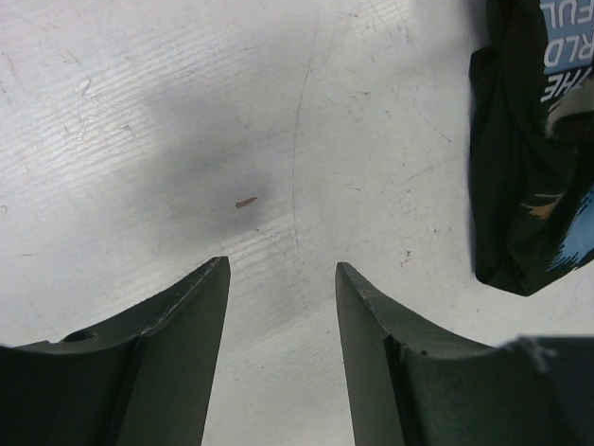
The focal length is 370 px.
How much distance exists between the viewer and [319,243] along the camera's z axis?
0.23 meters

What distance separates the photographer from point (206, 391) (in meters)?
0.12

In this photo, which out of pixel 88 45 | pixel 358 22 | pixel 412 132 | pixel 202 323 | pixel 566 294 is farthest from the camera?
pixel 566 294

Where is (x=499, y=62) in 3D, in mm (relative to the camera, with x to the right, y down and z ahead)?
(113, -89, 208)

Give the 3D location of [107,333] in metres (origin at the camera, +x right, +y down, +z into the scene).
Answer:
(-0.038, 0.022, 0.074)

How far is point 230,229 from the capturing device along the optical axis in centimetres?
20.7

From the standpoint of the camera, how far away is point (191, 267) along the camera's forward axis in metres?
0.21

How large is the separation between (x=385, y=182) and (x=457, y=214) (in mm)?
61

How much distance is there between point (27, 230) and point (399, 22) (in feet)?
0.72

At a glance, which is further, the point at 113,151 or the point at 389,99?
the point at 389,99

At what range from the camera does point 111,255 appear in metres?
0.19

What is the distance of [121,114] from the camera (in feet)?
0.58

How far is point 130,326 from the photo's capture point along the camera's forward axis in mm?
80

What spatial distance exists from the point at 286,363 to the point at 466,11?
238 millimetres

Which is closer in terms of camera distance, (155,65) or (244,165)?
(155,65)

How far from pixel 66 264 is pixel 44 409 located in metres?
0.16

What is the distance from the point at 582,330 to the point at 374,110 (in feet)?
0.91

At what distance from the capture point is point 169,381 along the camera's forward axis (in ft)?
0.27

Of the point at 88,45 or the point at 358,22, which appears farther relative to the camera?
the point at 358,22

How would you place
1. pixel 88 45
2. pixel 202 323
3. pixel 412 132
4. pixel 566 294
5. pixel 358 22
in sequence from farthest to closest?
pixel 566 294, pixel 412 132, pixel 358 22, pixel 88 45, pixel 202 323

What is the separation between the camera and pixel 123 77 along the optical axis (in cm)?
17.3

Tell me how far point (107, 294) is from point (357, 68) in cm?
18.2

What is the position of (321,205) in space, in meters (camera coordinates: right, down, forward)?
(0.014, -0.010, 0.219)
